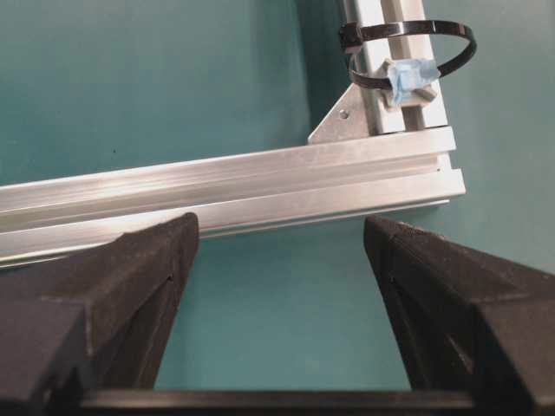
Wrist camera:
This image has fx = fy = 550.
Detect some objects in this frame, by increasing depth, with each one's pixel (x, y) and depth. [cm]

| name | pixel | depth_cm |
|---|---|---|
| silver aluminum extrusion bar | [48, 219] | 21.7 |
| blue tape piece | [405, 76] | 22.4 |

